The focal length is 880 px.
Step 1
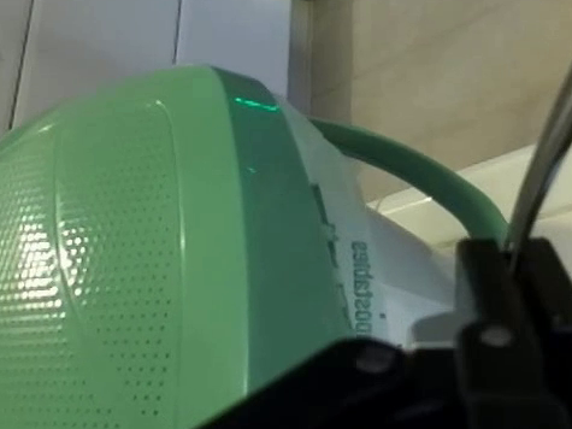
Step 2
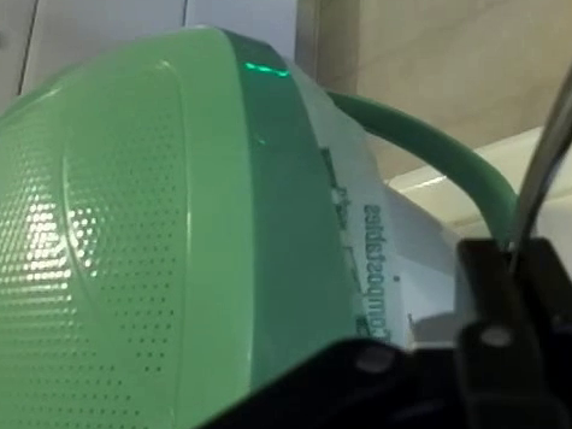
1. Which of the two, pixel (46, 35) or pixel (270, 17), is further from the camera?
Looks like pixel (270, 17).
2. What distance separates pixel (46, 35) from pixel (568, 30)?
About 0.96m.
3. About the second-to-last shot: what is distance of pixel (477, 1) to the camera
Pixel (477, 1) sits about 1.82m away.
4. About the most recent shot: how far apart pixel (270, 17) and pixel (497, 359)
2.00m or so.
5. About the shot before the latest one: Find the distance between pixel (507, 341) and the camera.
It's 0.13m away.
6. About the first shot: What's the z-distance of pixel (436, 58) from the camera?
It's 1.88m away.
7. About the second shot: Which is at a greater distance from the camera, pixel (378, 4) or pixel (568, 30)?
Farther: pixel (378, 4)
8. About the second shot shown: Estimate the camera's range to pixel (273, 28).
2.07m from the camera.
